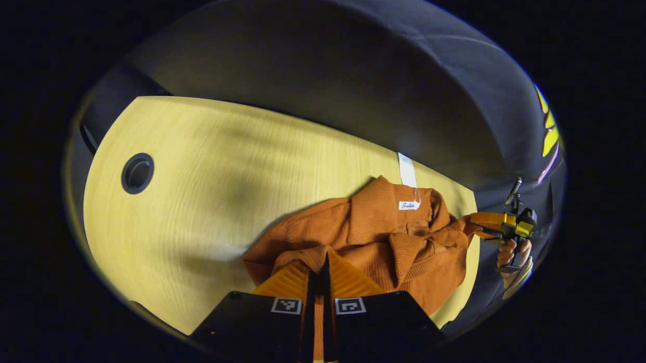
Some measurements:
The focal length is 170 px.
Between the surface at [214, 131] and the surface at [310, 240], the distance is 18 cm.
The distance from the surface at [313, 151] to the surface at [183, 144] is 17 cm.
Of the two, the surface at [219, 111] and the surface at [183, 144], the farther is the surface at [219, 111].
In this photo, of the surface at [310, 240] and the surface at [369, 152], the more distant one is the surface at [369, 152].
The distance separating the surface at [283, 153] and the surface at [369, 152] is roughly 14 cm.
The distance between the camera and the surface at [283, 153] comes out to 20 cm.
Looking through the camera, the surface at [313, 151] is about 22 cm away.
